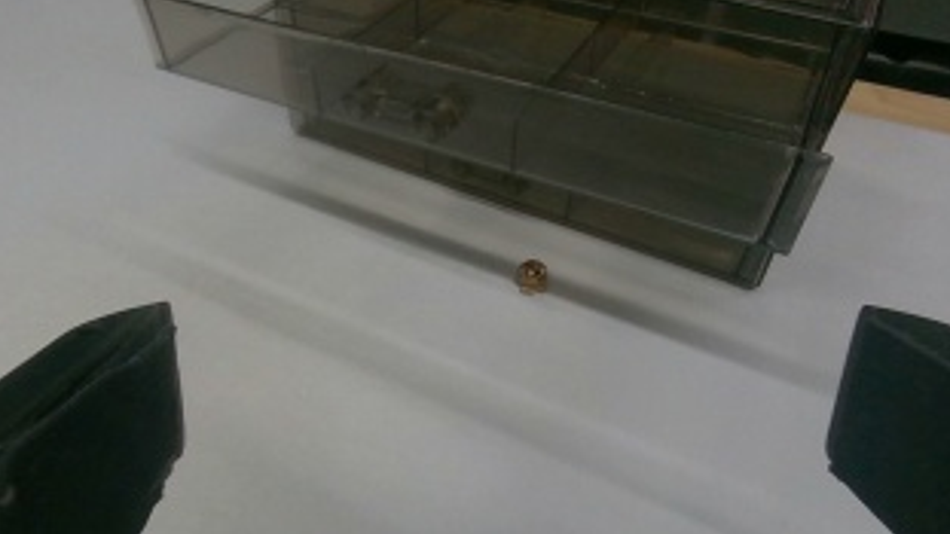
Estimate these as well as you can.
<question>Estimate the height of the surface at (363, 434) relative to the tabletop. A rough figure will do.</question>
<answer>Approximately 0 millimeters.</answer>
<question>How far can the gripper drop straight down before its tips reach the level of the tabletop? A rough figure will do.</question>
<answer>Approximately 98 millimeters.</answer>
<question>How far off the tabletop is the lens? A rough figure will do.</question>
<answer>Approximately 180 millimeters.</answer>
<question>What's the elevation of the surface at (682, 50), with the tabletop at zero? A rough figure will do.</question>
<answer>Approximately 83 millimeters.</answer>
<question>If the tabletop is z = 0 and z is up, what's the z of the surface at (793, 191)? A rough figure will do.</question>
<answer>Approximately 87 millimeters.</answer>
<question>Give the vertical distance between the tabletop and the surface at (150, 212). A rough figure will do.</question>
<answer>Approximately 0 millimeters.</answer>
